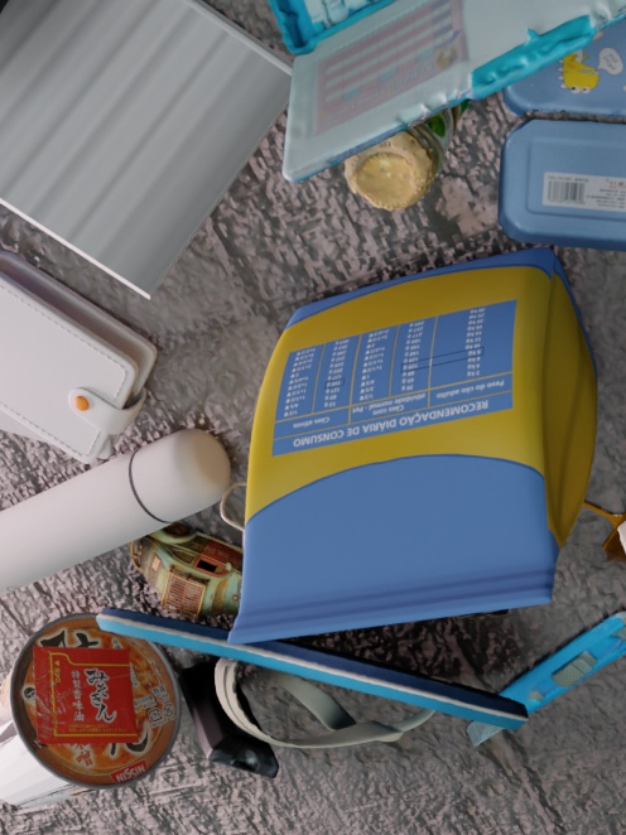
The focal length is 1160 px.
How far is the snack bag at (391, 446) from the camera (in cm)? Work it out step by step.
Opposite edges: (416, 274), (416, 621)
Real span across the view ≈ 17.0 cm
Apparent span = 621 - 274 = 347 px
Depth = focal length * real span / apparent span = 1160 * 17.0 / 347 = 56.8 cm
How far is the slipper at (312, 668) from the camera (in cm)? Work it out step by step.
Opposite edges: (98, 614), (526, 717)
Real span across the view ≈ 28.3 cm
Apparent span = sqrt((526 - 98)^2 + (717 - 614)^2) = 440 px
Depth = focal length * real span / apparent span = 1160 * 28.3 / 440 = 74.6 cm
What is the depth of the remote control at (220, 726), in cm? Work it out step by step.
Opposite edges: (196, 663), (272, 777)
Real span across the view ≈ 9.0 cm
Apparent span = sqrt((272 - 196)^2 + (777 - 663)^2) = 137 px
Depth = focal length * real span / apparent span = 1160 * 9.0 / 137 = 76.2 cm
